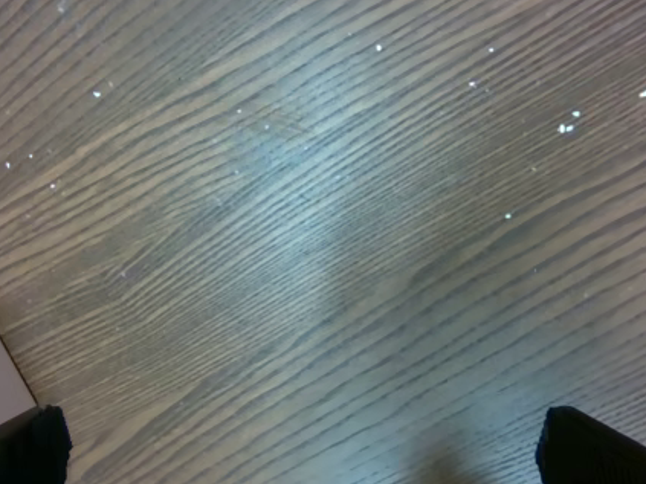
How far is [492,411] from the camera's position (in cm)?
29.4

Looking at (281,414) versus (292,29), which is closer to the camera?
(292,29)

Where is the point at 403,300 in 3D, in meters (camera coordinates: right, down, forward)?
(0.047, 0.034, 0.292)

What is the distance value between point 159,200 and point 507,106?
208mm

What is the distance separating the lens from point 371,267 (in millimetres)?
292

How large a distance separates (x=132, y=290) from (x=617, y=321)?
0.940 ft

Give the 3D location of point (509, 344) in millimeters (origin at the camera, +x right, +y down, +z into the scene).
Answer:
(107, 59, 289)

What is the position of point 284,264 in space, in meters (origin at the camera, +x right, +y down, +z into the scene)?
(-0.023, 0.014, 0.297)

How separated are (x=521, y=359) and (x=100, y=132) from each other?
11.24 inches

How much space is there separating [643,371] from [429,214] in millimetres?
148

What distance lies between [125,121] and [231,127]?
66 millimetres

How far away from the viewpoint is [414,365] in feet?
0.97

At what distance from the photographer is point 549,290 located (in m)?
0.28

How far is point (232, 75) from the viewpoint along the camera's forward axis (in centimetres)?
28.8

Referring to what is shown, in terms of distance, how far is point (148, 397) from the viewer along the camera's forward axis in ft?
1.03

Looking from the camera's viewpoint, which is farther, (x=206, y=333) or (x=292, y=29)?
(x=206, y=333)

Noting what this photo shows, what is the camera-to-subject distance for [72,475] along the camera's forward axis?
1.068ft

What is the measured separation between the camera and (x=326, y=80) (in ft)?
0.93

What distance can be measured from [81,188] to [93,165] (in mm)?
17

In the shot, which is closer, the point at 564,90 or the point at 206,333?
the point at 564,90

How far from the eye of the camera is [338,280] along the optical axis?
0.29 metres
